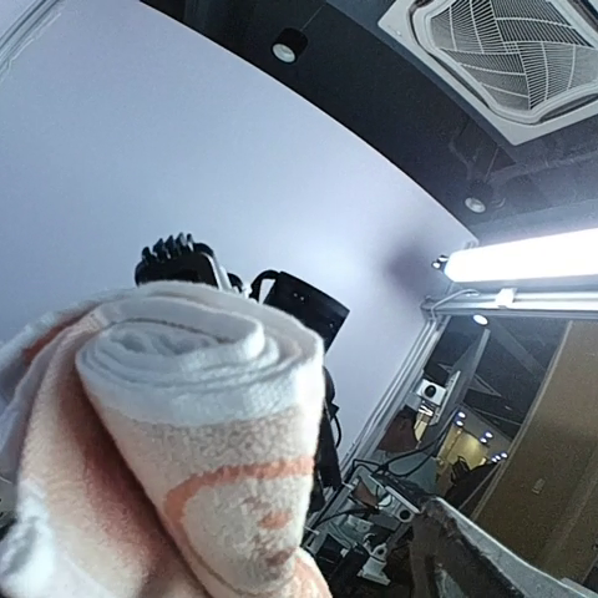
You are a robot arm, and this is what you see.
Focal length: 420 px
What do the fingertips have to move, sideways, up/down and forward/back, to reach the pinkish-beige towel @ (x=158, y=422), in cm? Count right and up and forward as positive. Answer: (-1.5, +3.9, -0.6)
